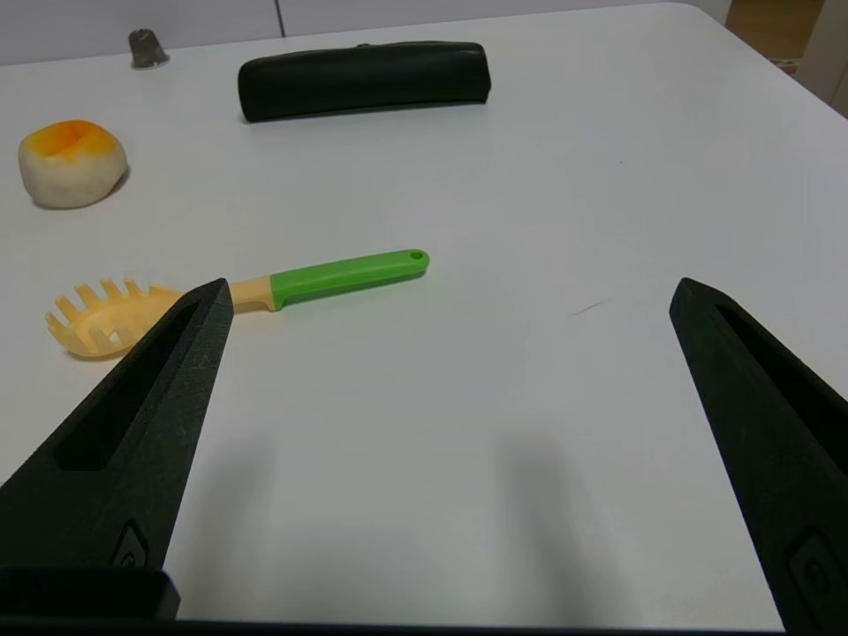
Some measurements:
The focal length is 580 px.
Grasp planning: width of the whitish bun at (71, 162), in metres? 0.07 m
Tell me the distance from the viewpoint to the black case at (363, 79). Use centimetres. 43 cm
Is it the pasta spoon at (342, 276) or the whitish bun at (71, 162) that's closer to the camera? The pasta spoon
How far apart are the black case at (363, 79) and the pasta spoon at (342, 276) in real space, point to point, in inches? 8 in
